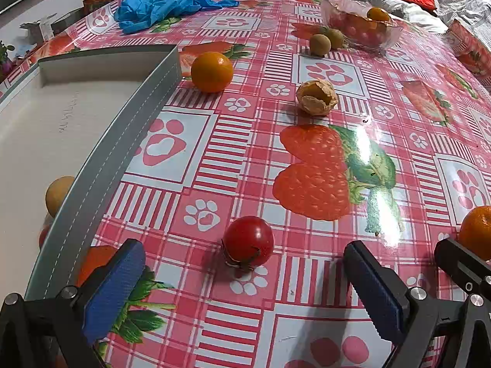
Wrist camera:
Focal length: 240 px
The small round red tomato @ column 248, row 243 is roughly 23 millimeters across.
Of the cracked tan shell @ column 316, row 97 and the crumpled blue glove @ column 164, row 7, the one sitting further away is the crumpled blue glove.
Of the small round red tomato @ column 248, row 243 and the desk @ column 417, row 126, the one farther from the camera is the desk.
